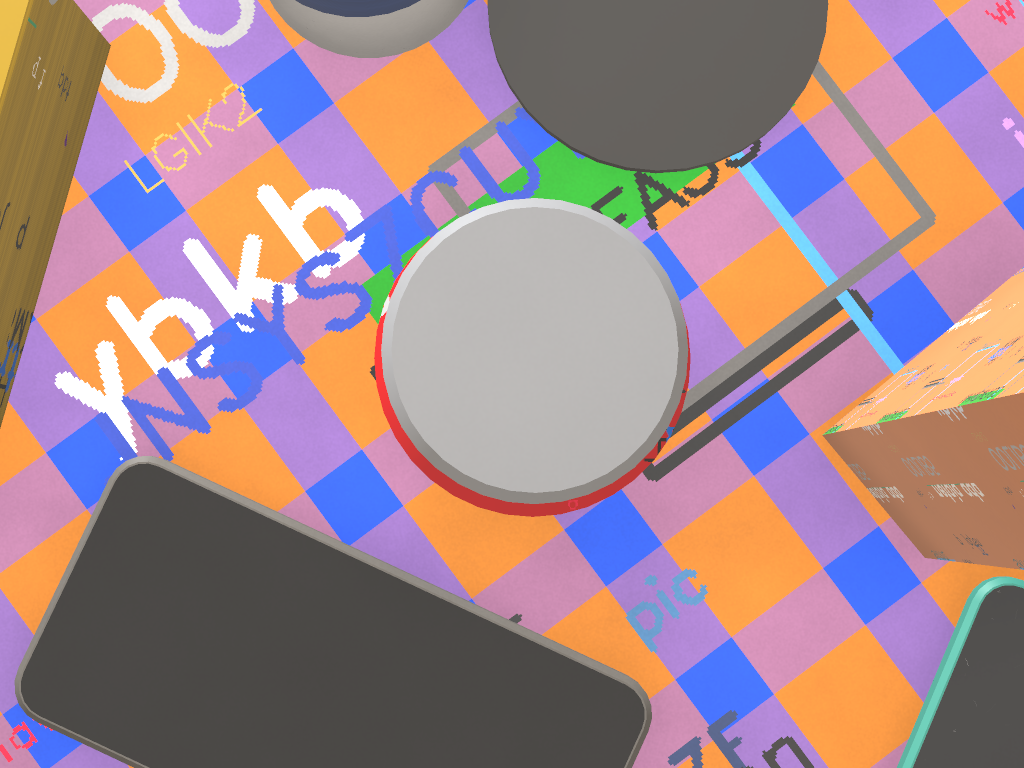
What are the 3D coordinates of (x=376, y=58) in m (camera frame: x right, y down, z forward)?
(-0.036, -0.085, 0.472)

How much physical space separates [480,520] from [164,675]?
8.9 cm

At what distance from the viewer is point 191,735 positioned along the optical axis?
1.481 feet

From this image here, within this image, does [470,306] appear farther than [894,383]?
No

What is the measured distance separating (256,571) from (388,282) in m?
0.082

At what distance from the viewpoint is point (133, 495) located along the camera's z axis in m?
0.455

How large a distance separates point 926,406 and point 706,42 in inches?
5.72

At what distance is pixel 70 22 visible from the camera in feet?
1.413

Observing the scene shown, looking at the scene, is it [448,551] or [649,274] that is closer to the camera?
[649,274]

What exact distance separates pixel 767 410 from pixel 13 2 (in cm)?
21.0

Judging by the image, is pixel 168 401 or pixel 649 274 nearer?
pixel 649 274

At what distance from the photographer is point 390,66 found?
1.548 feet

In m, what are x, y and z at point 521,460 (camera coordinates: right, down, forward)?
(0.002, 0.014, 0.325)

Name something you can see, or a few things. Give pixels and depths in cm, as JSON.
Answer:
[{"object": "phone", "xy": [296, 651], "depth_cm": 45.3}]

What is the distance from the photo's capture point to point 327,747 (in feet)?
1.482

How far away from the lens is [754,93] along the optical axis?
468mm

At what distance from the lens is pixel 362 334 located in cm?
46.7

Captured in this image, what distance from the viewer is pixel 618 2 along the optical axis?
1.540 feet
